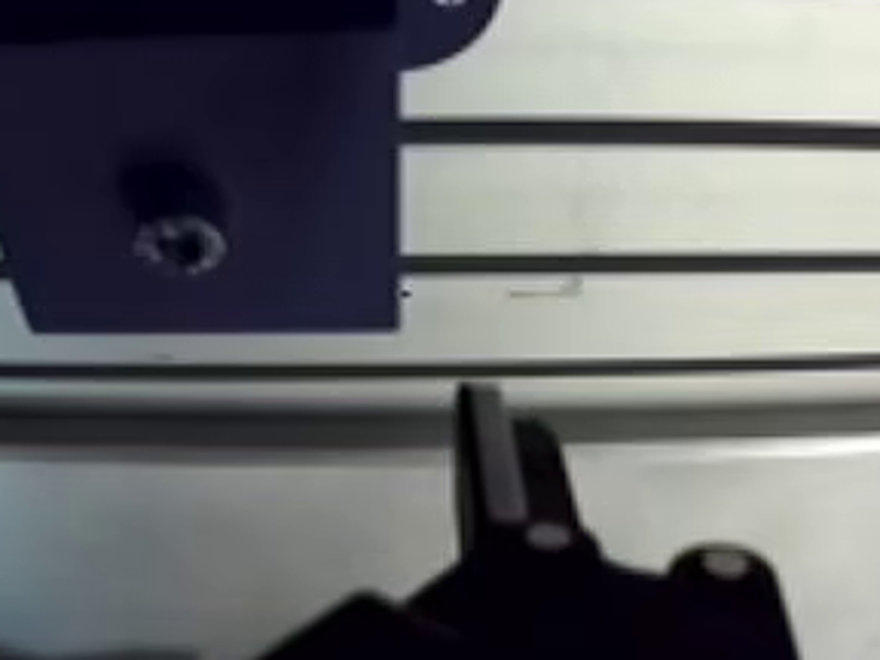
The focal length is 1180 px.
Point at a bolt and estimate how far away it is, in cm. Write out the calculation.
Pixel: (178, 242)
Edges: (132, 245), (227, 245)
Size in pixels = 227 - 132 = 95 px
True size ~ 1.6 cm
Depth = focal length * true size / size in pixels = 1180 * 1.6 / 95 = 19.9 cm
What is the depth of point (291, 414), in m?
0.379
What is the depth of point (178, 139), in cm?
18.8
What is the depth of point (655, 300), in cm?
33.4
